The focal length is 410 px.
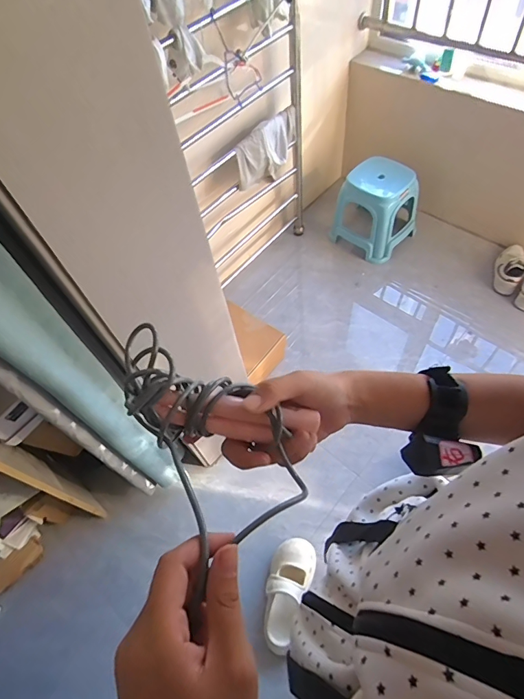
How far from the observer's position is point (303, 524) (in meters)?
1.292

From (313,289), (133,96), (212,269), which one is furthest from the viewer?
(313,289)

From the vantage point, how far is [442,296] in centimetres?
177.4

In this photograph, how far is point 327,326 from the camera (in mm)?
1667

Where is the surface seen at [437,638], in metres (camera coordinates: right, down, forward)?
(0.090, 0.148, 0.215)

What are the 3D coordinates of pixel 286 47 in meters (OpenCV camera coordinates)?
(0.079, -0.957, 1.276)

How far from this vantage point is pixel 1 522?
4.007 ft

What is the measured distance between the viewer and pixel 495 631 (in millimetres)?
198

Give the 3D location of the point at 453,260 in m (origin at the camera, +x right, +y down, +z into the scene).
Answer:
(0.809, -0.378, 1.718)

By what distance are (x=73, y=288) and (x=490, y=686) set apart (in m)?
0.635

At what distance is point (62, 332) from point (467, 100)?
164.3cm

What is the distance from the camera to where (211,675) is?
202 mm

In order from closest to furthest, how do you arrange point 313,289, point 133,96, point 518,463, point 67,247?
1. point 518,463
2. point 133,96
3. point 67,247
4. point 313,289

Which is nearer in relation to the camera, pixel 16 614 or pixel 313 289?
pixel 16 614

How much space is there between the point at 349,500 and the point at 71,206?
114.1 cm

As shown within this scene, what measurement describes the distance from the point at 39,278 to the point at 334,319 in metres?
1.254

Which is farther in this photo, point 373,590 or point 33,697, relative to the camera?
point 33,697

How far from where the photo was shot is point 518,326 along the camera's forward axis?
5.266 ft

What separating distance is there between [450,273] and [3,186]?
164.4 cm

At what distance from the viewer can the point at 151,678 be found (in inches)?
7.66

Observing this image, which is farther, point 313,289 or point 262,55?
point 313,289

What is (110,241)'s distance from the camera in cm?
62.9

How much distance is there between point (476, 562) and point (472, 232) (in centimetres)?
182.1
